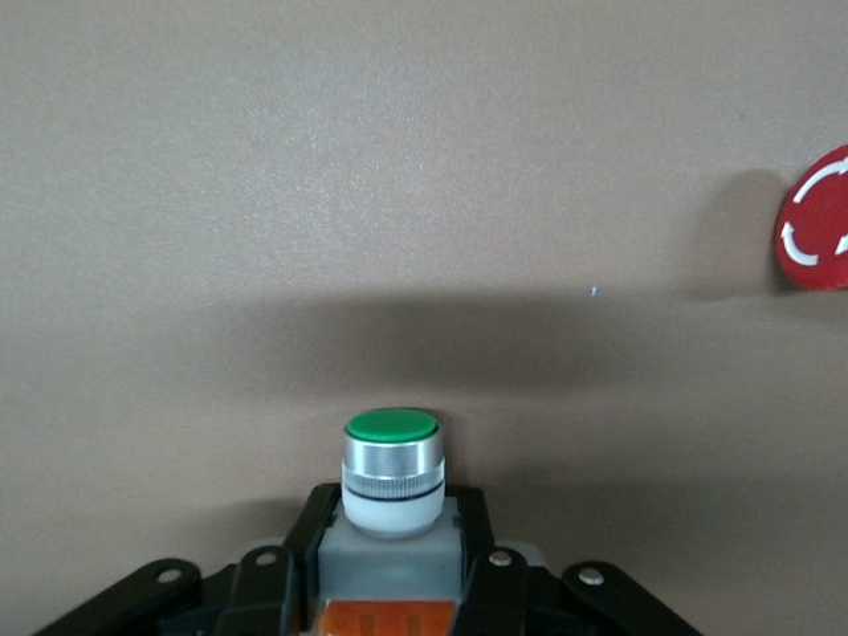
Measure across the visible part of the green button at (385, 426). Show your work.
Real span ≈ 2.5 cm
Edge pixels: (347, 426), (436, 426)
Span in the image = 436 - 347 = 89 px
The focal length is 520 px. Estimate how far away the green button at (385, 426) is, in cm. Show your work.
Depth = focal length × real span / span in the image = 520 × 2.5 / 89 = 14.6 cm
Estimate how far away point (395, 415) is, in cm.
14.9
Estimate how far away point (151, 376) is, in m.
0.15
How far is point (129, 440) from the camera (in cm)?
15.4
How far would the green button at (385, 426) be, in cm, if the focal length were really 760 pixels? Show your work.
Depth = focal length × real span / span in the image = 760 × 2.5 / 89 = 21.3 cm
